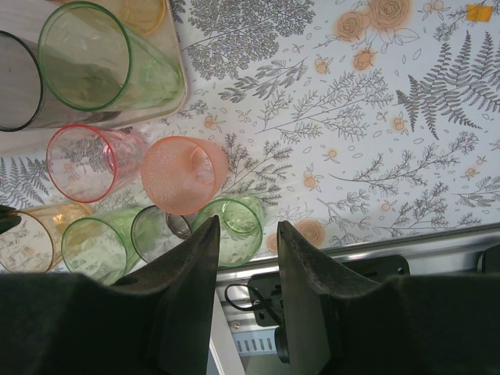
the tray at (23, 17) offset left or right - left 0.293 m
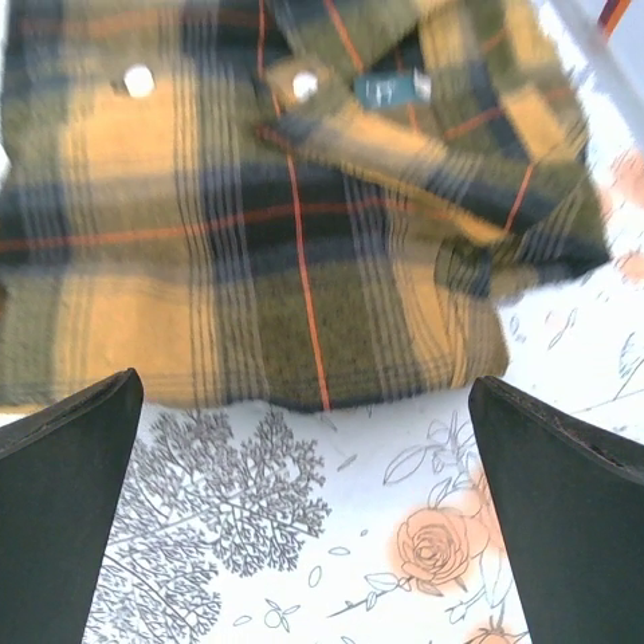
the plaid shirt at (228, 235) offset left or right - left 0.031 m
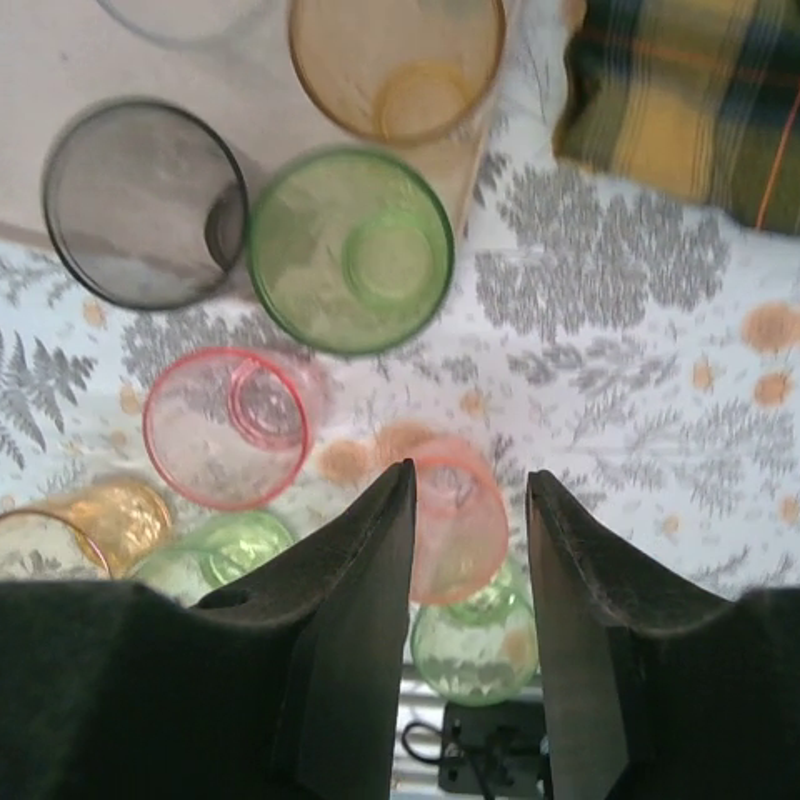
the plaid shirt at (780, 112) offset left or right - right 0.165 m
